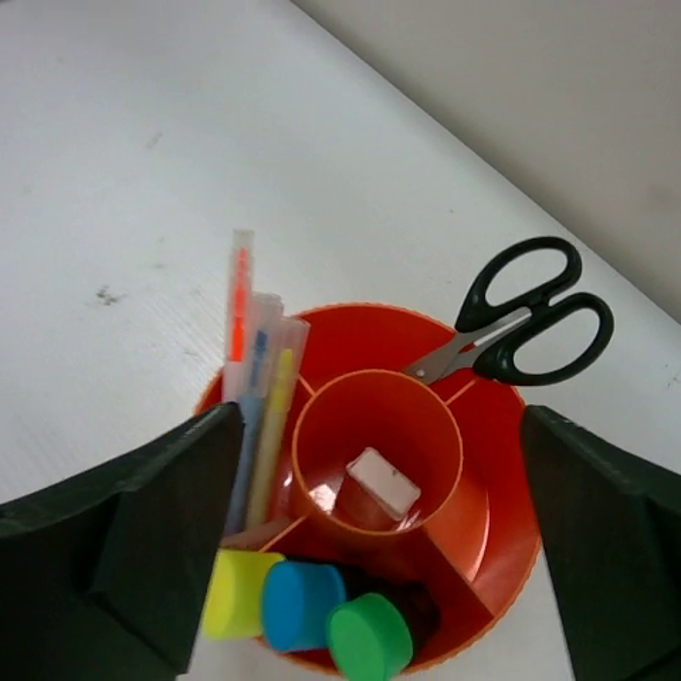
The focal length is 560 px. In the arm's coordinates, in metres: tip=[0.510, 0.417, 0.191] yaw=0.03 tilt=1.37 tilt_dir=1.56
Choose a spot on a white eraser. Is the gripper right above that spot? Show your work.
White eraser: at (372, 471)
Going straight down, the gripper lands at: (329, 534)
Gap right in the image ≈ 0.011 m
Gap up in the image ≈ 0.013 m
Image right, in the arm's axes = (cos(yaw), sin(yaw)) = (cos(0.03), sin(0.03)) = (1.000, 0.030)
Image up, in the arm's axes = (-sin(yaw), cos(yaw)) = (-0.030, 1.000)
Move = gap right × image right + gap up × image up = 0.011 × (1.000, 0.030) + 0.013 × (-0.030, 1.000) = (0.011, 0.013) m
Target = tip + move = (0.510, 0.417) + (0.011, 0.013) = (0.521, 0.430) m
Length of the move = √(0.011² + 0.013²) = 0.017 m
Lined up (within 0.02 m)? 0.017 < 0.02, so yes
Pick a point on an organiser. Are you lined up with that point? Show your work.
Organiser: at (470, 538)
Going straight down, the gripper lands at: (329, 534)
Gap right in the image ≈ 0.069 m
Gap up in the image ≈ -0.005 m
Image right, in the arm's axes = (cos(yaw), sin(yaw)) = (cos(0.03), sin(0.03)) = (1.000, 0.030)
Image up, in the arm's axes = (-sin(yaw), cos(yaw)) = (-0.030, 1.000)
Move = gap right × image right + gap up × image up = 0.069 × (1.000, 0.030) + (-0.005) × (-0.030, 1.000) = (0.069, -0.003) m
Target = tip + move = (0.510, 0.417) + (0.069, -0.003) = (0.579, 0.414) m
Length of the move = √(0.069² + (-0.003)²) = 0.069 m
Lined up (within 0.02 m)? 0.069 ≥ 0.02, so no
